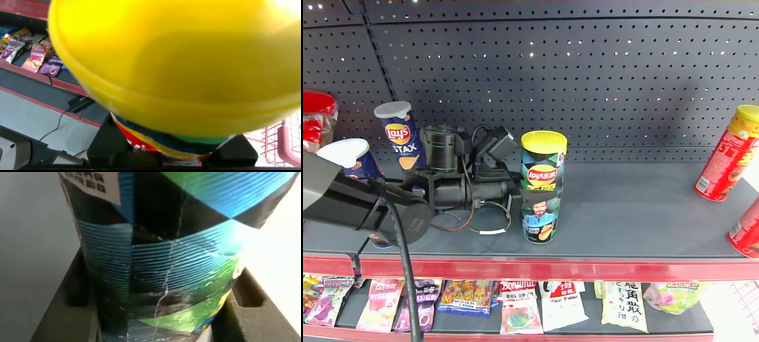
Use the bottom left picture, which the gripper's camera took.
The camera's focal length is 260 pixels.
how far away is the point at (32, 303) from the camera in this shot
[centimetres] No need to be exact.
21
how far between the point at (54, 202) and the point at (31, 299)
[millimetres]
114
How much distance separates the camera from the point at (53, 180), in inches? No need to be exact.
12
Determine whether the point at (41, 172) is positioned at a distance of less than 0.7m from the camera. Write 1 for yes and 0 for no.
1
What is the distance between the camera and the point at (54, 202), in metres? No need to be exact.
0.27
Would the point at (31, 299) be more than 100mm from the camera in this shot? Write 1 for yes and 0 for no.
1
